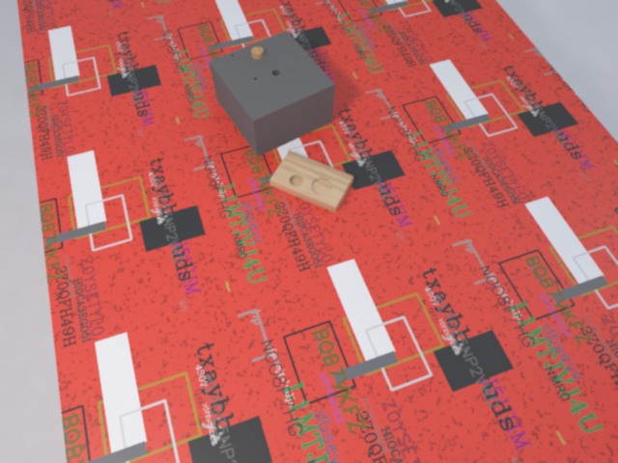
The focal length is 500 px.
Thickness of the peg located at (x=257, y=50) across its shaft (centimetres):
1.8
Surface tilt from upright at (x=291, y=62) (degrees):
90
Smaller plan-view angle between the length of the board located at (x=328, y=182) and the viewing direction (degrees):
64
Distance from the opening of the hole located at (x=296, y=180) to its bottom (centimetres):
0.9
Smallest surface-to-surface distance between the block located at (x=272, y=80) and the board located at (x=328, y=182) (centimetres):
2.3
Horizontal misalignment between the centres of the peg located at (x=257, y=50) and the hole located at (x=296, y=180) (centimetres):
18.9
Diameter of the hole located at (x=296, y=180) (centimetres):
2.0
